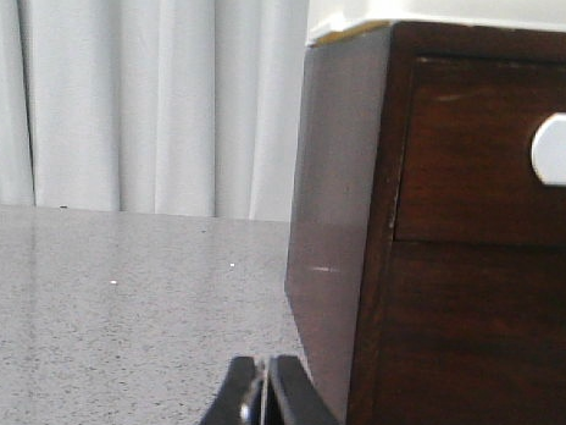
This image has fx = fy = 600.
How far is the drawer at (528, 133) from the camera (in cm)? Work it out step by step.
Actual size: about 7.9 cm
Opposite edges: (524, 243), (532, 62)
Apparent size = sqrt((532 - 524)^2 + (243 - 62)^2) = 181 px
Depth = focal length * actual size / apparent size = 600 * 7.9 / 181 = 26.2 cm
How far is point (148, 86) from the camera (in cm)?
73.9
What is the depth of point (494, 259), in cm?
27.6
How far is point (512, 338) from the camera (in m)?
0.286
